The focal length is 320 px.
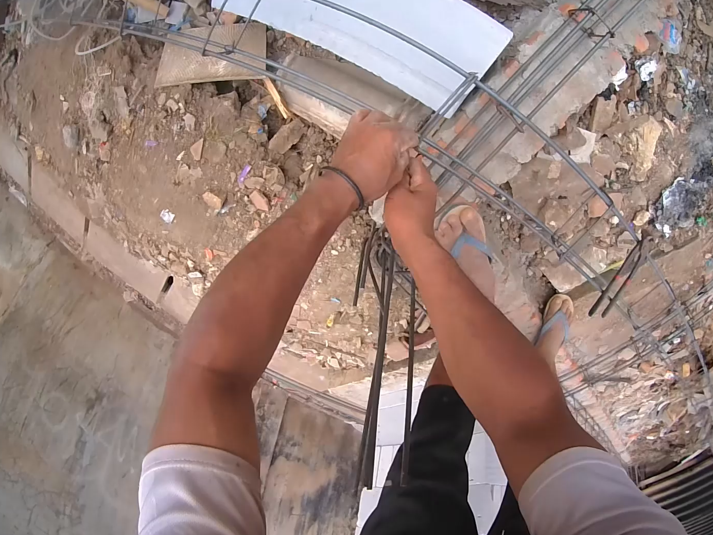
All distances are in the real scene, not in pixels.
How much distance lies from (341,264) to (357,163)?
669 mm

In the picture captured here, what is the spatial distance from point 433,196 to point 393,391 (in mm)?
1257

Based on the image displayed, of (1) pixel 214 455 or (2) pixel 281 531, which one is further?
(2) pixel 281 531

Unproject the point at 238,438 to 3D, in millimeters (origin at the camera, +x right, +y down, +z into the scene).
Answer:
(-90, 127, 200)

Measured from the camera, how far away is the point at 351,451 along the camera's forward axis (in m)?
2.502

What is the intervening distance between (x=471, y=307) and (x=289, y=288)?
0.188 meters

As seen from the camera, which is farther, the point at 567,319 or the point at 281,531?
the point at 281,531

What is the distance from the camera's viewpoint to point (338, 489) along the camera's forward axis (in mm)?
2271

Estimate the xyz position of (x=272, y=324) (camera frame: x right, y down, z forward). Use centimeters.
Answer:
(-7.9, 5.3, 28.7)

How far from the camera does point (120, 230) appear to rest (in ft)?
3.407

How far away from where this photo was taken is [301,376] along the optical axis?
1.937 meters

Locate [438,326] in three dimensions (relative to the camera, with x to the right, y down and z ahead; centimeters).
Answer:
(9.3, 6.7, 34.7)

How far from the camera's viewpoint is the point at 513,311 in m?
0.817

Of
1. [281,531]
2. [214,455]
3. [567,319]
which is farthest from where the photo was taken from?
[281,531]

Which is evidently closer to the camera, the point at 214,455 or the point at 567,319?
the point at 214,455

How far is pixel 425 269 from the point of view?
360 mm

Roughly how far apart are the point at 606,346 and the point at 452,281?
1142mm

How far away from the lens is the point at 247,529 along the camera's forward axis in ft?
0.483

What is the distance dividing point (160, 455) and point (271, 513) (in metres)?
2.332

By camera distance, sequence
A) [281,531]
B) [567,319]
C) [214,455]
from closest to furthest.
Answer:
1. [214,455]
2. [567,319]
3. [281,531]

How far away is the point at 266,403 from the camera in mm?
2099

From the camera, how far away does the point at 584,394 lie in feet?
3.934

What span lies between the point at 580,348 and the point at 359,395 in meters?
1.093
